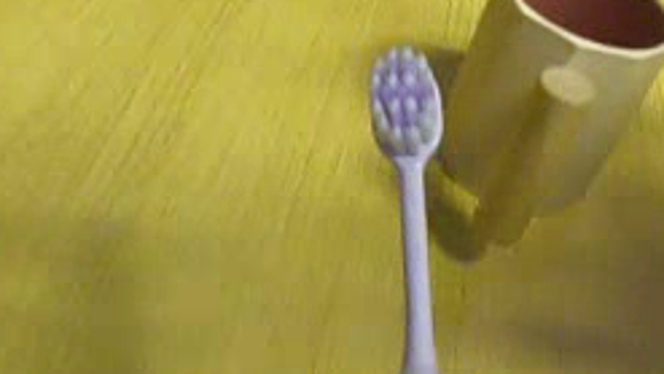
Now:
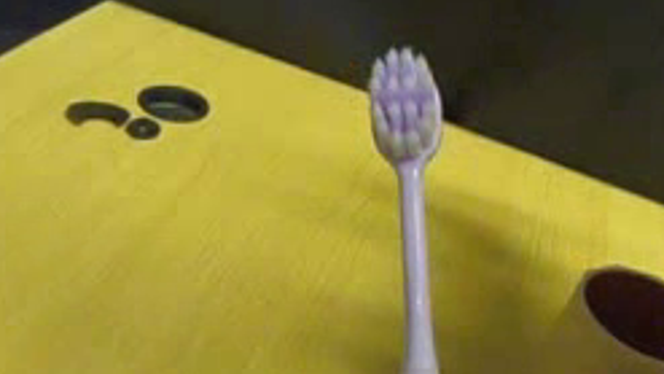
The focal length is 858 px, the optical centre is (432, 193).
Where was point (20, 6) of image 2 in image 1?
out of view
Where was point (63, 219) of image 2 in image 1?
out of view
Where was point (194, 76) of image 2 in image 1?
out of view
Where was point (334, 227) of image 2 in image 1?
out of view
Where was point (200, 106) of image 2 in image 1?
out of view
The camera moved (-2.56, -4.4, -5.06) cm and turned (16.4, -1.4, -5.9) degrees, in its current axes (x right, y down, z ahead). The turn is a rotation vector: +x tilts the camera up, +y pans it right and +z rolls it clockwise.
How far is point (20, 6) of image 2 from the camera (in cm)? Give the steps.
In image 1: out of view, so can't triangulate
Depth ≈ 66.0 cm
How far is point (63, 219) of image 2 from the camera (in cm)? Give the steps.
In image 1: out of view, so can't triangulate
Depth ≈ 44.9 cm
